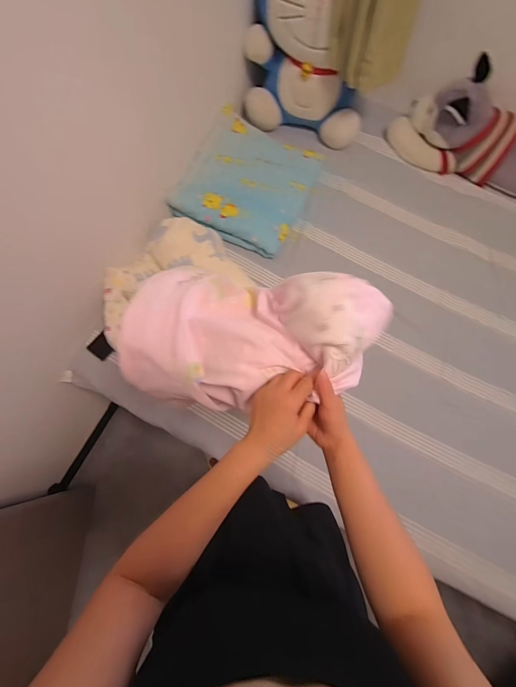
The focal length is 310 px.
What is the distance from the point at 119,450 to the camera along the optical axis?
135.1 centimetres

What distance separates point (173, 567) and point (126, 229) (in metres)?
1.005

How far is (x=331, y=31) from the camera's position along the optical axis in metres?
0.868

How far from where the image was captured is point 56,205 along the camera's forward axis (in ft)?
2.837

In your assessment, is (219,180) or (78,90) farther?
(219,180)

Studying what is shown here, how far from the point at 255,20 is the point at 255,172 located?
0.418 m

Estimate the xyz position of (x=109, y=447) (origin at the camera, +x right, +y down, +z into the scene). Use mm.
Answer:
(-629, 439, 1327)

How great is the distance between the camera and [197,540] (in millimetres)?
378

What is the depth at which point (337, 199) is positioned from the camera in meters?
1.125

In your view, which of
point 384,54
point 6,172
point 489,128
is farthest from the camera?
point 489,128

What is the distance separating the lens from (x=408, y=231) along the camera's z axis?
1088mm

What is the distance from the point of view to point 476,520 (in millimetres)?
860

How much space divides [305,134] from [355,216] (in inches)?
14.10

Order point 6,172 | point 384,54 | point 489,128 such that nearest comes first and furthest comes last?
1. point 6,172
2. point 384,54
3. point 489,128

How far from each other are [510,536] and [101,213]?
1.496 meters

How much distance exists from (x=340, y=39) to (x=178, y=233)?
690mm

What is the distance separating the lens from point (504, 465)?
929 millimetres

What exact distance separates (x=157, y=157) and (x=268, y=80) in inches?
18.44

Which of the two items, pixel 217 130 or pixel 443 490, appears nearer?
pixel 443 490

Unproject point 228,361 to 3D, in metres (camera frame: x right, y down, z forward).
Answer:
(-0.043, 0.026, 0.459)

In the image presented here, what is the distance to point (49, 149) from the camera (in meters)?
0.813

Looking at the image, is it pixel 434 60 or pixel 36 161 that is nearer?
pixel 36 161

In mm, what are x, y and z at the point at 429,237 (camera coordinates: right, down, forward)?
(581, -361, 1066)
